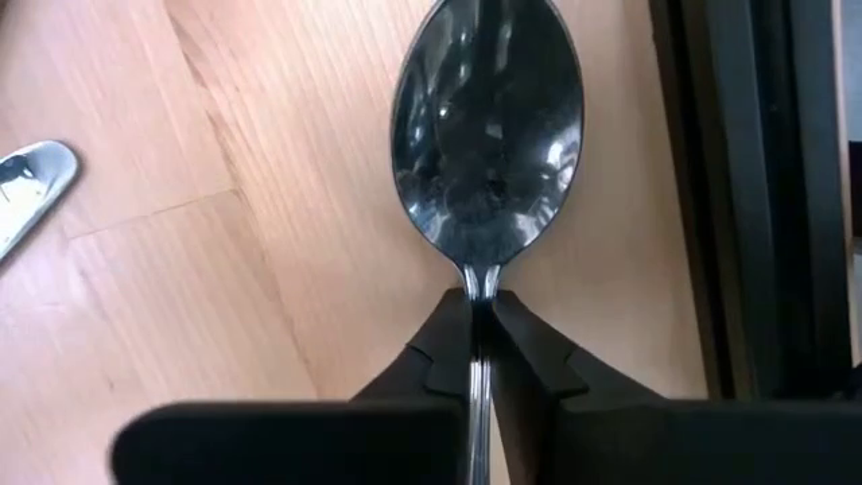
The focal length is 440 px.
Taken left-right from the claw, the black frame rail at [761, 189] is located 2.0 inches right.
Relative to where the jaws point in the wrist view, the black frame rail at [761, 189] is 1.4 inches up.
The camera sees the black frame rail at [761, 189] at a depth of 3.2 inches.
